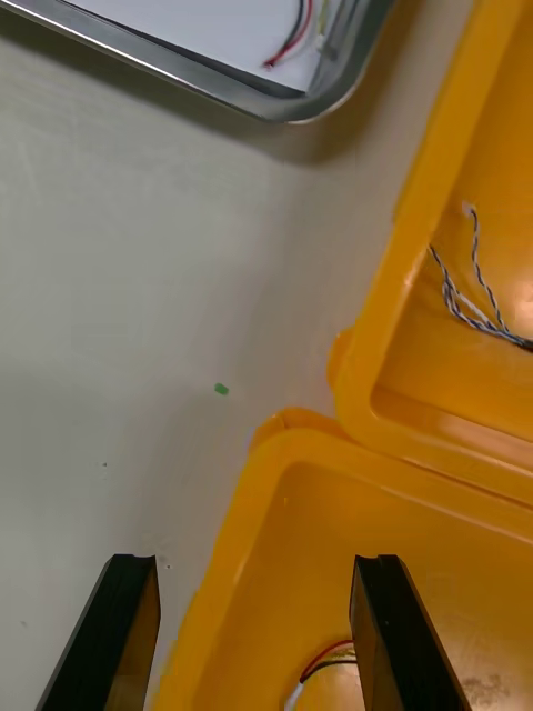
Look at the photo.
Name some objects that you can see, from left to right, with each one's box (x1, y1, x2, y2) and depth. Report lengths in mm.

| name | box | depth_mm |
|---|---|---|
| metal tray | [0, 0, 394, 123] | 211 |
| white paper sheet | [69, 0, 321, 90] | 226 |
| yellow plastic bin | [153, 415, 533, 711] | 261 |
| small green piece | [214, 383, 229, 395] | 249 |
| red and black wire | [263, 0, 313, 68] | 225 |
| yellow plastic bin | [329, 0, 533, 504] | 244 |

